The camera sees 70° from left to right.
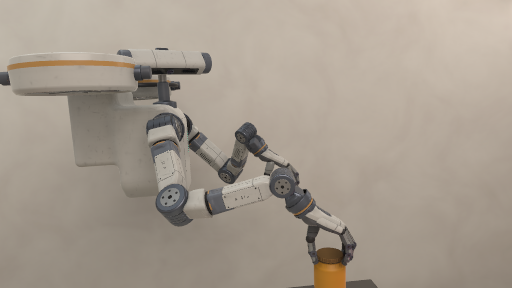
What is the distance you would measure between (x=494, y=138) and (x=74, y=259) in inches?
93.32

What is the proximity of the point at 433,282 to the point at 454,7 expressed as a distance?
1.528m

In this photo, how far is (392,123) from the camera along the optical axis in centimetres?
197.9

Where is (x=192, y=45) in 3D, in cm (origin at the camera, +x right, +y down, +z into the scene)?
(-32.2, -50.0, 185.2)

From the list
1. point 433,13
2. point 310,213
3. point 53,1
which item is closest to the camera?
point 310,213

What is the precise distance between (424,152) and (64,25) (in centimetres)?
198.4

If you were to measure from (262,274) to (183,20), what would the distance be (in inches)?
55.36

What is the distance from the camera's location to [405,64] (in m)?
1.952

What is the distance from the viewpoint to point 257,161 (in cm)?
193.8

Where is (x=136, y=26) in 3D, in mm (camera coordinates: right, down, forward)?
(-596, -586, 1821)

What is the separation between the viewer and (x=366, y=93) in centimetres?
195.0

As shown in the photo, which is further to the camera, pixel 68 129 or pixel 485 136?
pixel 485 136

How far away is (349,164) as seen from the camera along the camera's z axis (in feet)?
6.501

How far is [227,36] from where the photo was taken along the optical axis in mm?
1862

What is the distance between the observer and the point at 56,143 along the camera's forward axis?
1845mm

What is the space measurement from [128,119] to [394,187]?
150.0 centimetres

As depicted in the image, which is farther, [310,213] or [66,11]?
[66,11]

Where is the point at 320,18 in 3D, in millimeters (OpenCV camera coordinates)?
(334, -650, 1891)

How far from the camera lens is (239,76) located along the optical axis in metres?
1.887

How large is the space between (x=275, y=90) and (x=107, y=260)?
1258 mm

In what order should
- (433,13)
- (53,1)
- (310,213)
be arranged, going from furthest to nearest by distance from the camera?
(433,13) > (53,1) > (310,213)

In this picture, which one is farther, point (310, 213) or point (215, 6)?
point (215, 6)

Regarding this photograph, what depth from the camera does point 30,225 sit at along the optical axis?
1874 millimetres
